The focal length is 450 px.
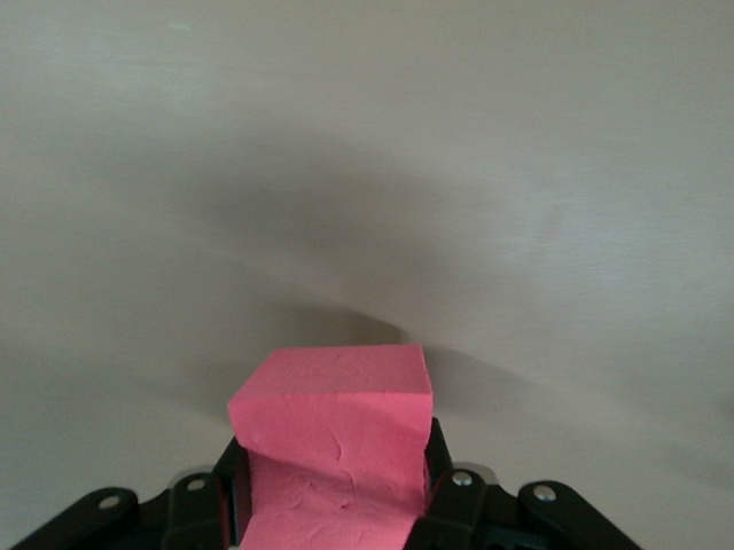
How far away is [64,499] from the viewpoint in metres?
0.240

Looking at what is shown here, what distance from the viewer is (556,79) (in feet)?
0.598

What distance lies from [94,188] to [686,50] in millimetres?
265

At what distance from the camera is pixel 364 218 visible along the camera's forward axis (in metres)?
0.200

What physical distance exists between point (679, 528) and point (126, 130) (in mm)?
317

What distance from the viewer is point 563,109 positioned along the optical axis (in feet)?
0.603

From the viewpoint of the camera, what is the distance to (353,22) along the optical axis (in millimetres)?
188

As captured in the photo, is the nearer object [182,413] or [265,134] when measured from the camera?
[265,134]

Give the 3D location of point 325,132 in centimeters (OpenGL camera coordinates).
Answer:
(-2.0, 6.4, -19.6)

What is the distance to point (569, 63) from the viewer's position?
181 mm

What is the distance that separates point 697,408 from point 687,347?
0.029 metres

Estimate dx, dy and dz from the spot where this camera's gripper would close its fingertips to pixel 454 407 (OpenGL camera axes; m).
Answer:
(0.051, -0.002, -0.044)

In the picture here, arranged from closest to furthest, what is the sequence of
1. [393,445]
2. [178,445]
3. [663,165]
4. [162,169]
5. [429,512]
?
1. [429,512]
2. [393,445]
3. [663,165]
4. [162,169]
5. [178,445]

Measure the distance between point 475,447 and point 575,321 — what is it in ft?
0.246

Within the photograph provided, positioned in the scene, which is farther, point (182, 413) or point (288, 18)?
point (182, 413)

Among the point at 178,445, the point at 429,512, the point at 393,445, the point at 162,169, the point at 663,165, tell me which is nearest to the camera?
the point at 429,512

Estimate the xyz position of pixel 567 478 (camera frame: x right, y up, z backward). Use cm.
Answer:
(9.3, -9.5, -20.7)

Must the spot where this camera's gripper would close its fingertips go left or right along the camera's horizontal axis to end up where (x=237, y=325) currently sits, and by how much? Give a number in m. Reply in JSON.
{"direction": "left", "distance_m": 0.053}

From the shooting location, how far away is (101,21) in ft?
0.654

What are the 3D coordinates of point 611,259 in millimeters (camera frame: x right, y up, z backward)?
(104, 7, -190)

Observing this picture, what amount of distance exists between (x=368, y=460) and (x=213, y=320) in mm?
116

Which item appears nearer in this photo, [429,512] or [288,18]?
[429,512]

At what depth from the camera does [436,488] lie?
111 millimetres

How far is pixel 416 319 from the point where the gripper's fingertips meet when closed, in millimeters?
65

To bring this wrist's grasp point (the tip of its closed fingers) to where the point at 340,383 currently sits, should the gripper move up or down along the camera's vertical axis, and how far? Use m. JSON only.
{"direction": "up", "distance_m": 0.026}

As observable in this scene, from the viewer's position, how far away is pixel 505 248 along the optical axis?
0.195m

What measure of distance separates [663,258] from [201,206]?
207 millimetres
